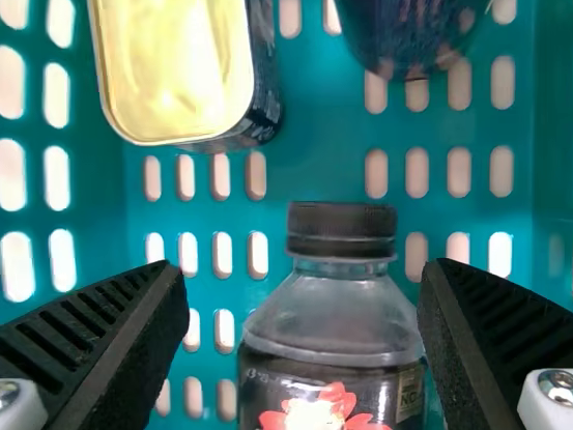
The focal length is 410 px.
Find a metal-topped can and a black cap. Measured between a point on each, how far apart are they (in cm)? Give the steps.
Metal-topped can: at (188, 59), depth ~ 13.8 cm
Black cap: at (323, 230), depth ~ 13.4 cm
Difference across the image ~ 7.5 cm
Depth difference = 13.8 - 13.4 = 0.4 cm
Distance = sqrt(difference across the image**2 + depth difference**2) = sqrt(7.5**2 + 0.4**2) = 7.5 cm
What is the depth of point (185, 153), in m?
0.193
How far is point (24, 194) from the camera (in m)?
0.153
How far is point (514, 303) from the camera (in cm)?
9.4
